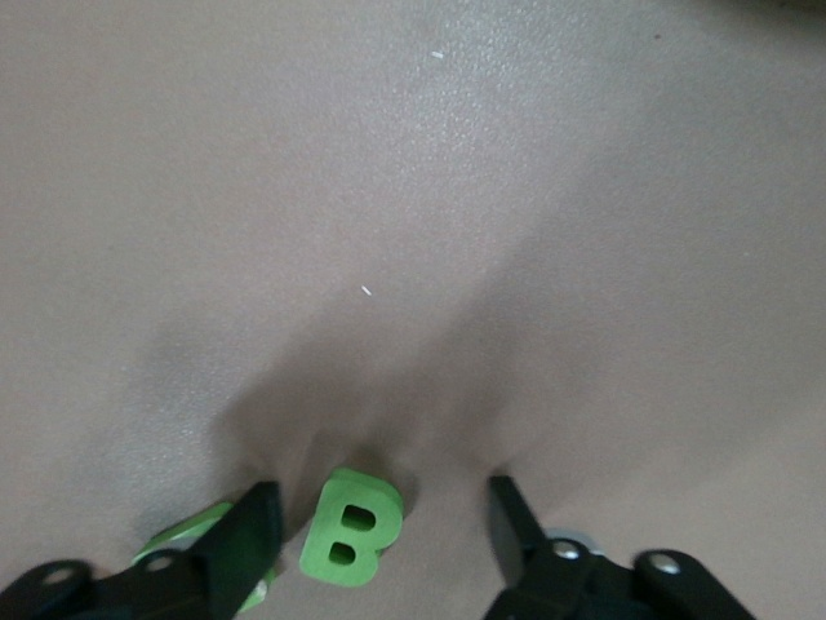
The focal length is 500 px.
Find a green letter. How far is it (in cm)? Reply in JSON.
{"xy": [356, 522], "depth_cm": 14.4}
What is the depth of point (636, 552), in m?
0.151
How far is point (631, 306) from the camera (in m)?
0.142
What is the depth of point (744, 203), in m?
0.138
